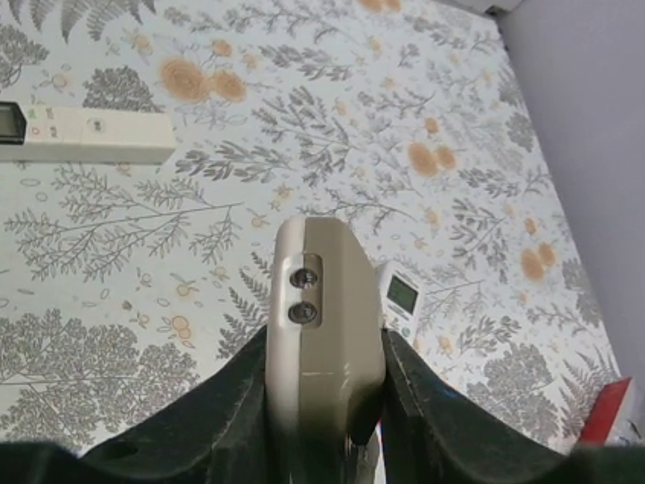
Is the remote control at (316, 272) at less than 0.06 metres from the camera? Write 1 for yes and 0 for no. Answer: 0
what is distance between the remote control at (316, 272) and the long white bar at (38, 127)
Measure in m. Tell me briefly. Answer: approx 0.319 metres
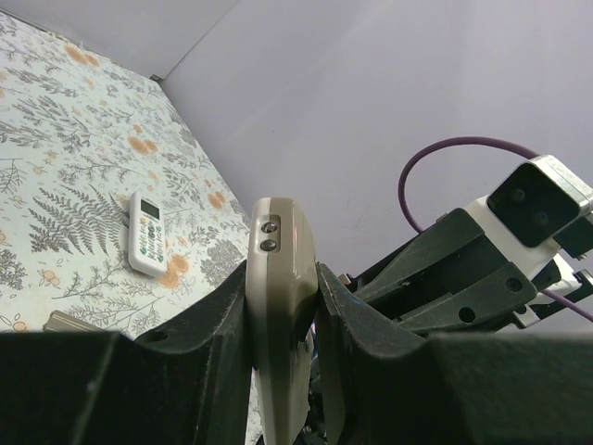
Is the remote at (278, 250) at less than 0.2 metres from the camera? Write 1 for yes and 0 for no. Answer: 1
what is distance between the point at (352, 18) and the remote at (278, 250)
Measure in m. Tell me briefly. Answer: approx 0.828 metres
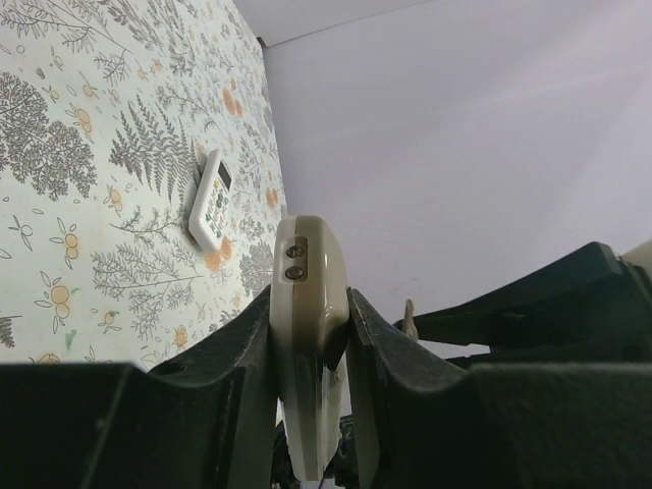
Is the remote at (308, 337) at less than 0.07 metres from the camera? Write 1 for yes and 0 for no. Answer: 0
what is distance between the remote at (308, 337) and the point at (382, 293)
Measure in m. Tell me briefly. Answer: approx 0.733 metres
